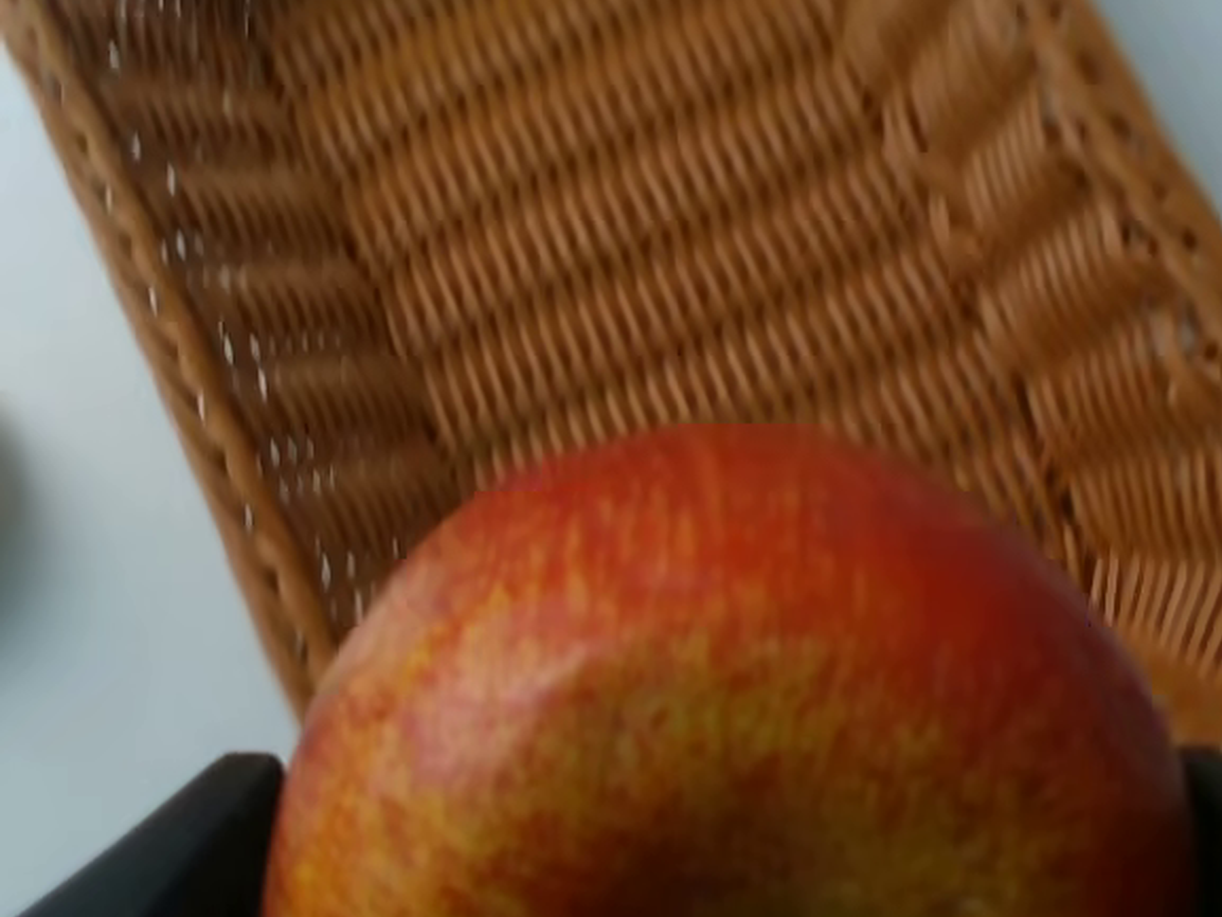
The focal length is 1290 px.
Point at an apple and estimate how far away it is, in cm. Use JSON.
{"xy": [731, 714], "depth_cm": 8.4}
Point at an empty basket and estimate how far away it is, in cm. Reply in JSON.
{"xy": [638, 227], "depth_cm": 31.0}
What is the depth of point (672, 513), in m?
0.092
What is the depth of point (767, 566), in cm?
8.8
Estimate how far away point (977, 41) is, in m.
0.264
